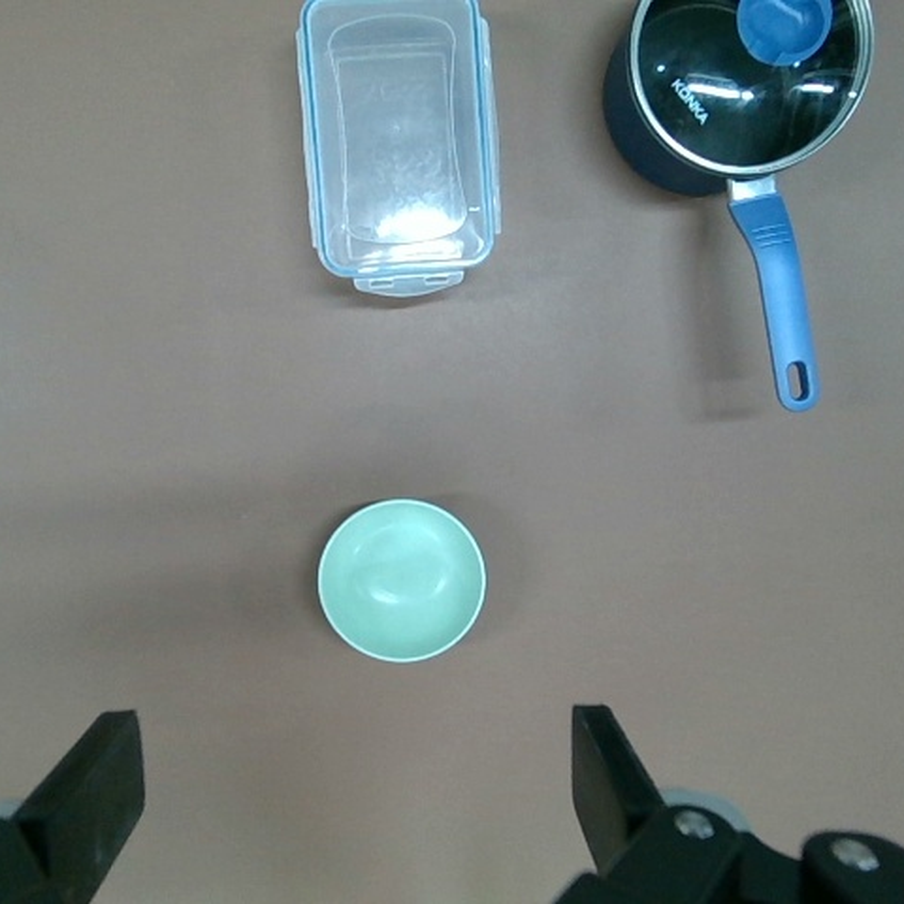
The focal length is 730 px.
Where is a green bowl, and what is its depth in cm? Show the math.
Location: (403, 565)
Endpoints: (319, 581), (484, 581)
Span in pixels = 484 − 319 = 165 px
Physical span ≈ 13.6 cm
Depth = focal length × physical span / span in pixels = 730 × 13.6 / 165 = 60.2 cm
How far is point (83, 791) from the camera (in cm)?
12.1
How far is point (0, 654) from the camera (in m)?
0.641
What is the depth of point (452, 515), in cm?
63.4
